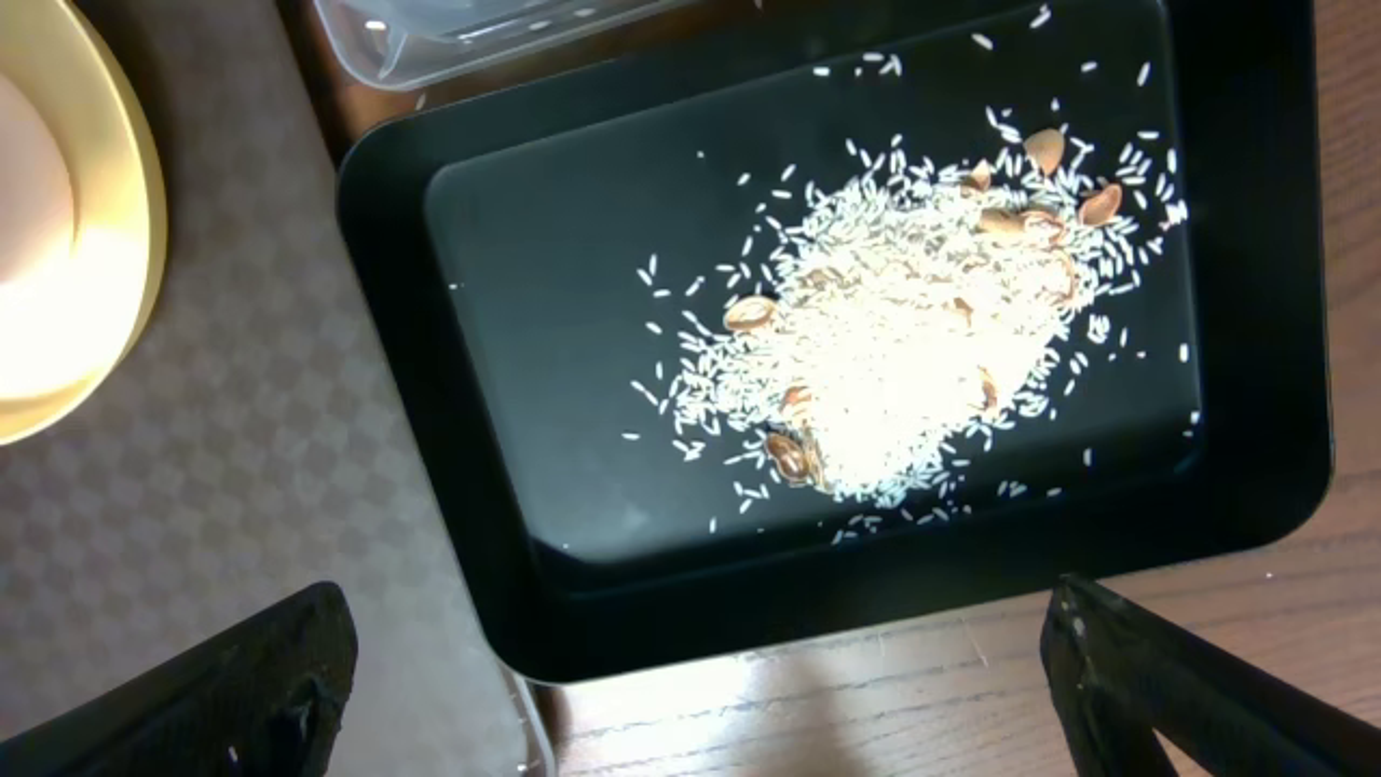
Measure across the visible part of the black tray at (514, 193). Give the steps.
Actual size ≈ 27.4 cm
Edge pixels: (407, 406), (1320, 219)
Apparent size = sqrt((1320 - 407)^2 + (406 - 219)^2) = 932 px
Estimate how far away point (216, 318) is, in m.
0.252
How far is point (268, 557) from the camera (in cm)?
27.4
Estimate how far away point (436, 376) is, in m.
0.236
